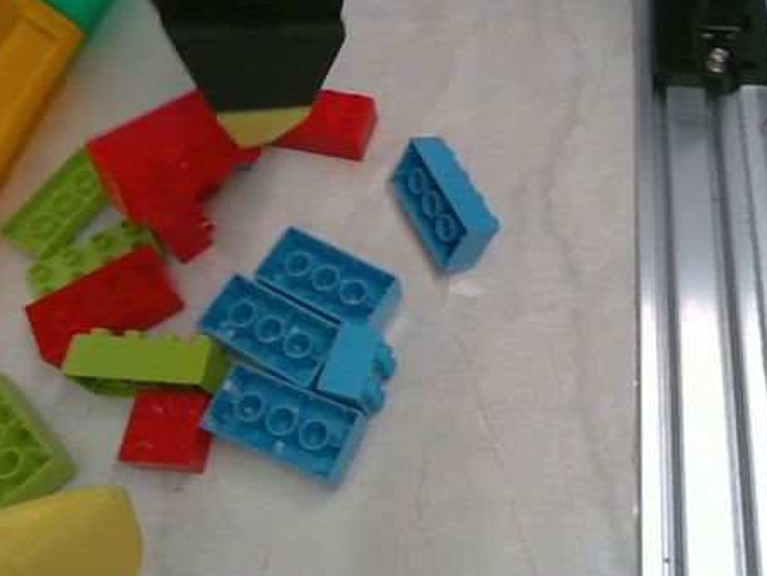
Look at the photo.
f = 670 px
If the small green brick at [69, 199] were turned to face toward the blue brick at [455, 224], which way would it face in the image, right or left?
Right

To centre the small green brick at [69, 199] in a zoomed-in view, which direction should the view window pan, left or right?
Left

